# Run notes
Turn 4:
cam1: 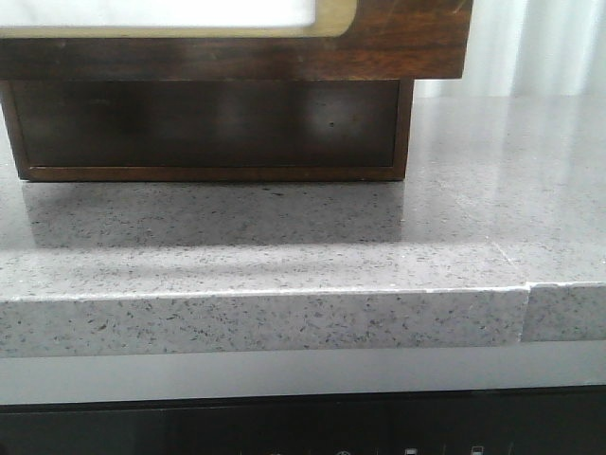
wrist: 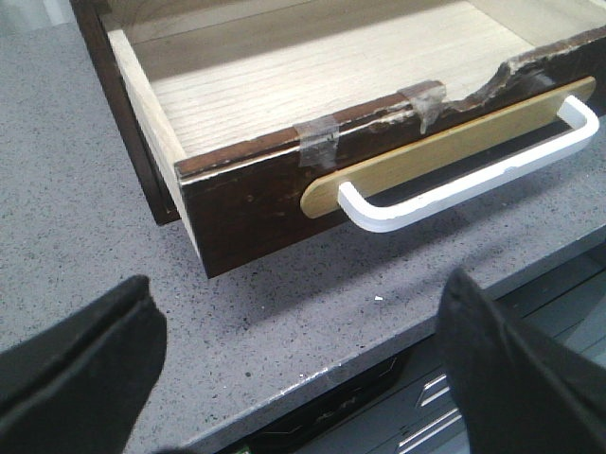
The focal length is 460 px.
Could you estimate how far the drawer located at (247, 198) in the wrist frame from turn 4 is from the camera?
21.4 cm
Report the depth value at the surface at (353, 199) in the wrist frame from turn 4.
22.9 cm
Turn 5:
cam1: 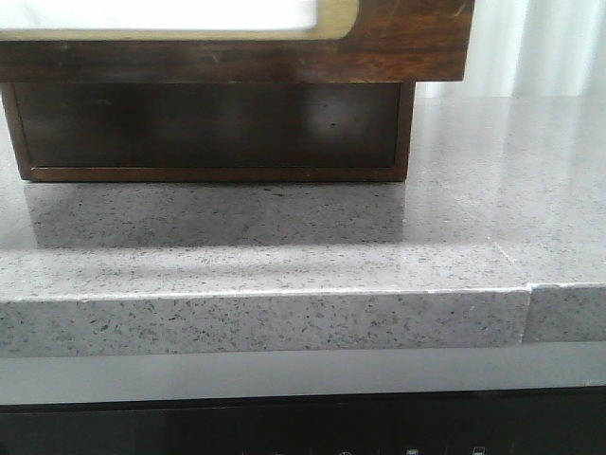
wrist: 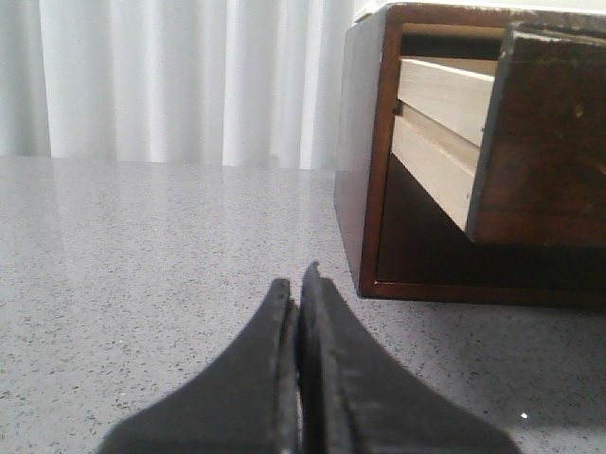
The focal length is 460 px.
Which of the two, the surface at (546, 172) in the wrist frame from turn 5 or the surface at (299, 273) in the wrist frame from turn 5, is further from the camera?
the surface at (299, 273) in the wrist frame from turn 5
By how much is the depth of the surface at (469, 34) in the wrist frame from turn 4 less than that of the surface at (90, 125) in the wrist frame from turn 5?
36.6 cm
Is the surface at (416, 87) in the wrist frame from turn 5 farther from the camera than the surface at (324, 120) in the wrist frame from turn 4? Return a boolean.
true
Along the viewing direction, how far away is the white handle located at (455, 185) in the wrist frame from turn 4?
23.3 cm
